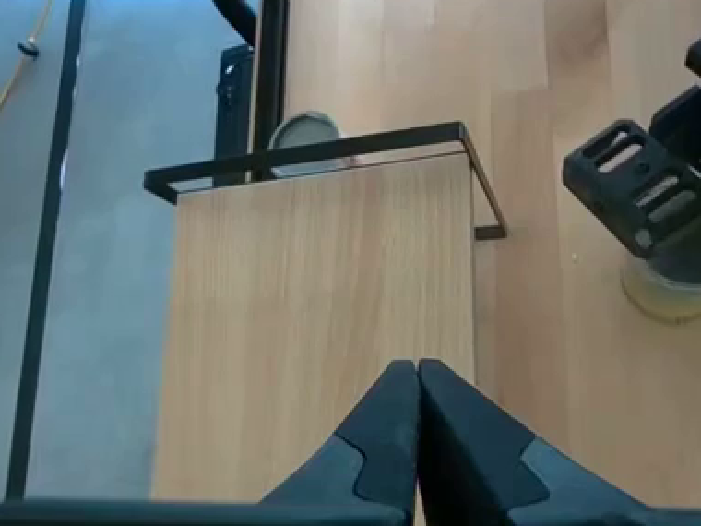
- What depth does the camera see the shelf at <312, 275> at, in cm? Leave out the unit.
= 35.6
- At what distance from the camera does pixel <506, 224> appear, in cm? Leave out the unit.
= 47.2
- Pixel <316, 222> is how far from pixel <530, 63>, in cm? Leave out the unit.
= 26.0
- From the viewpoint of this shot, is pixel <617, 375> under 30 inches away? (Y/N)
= Y
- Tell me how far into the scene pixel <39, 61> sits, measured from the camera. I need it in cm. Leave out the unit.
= 216.7
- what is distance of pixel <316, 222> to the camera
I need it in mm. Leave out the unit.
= 365
